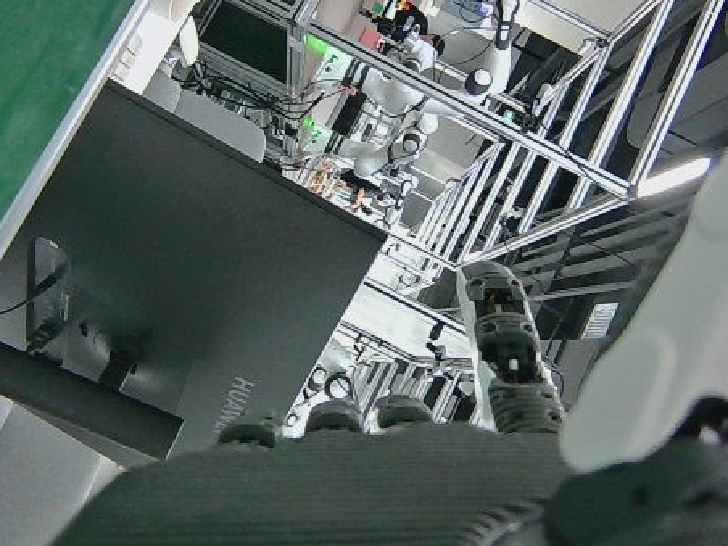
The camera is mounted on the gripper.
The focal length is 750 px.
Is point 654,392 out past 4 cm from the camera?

Yes.

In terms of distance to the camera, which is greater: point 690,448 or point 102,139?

point 102,139

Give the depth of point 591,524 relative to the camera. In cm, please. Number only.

8.8

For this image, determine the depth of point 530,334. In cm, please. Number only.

21.3

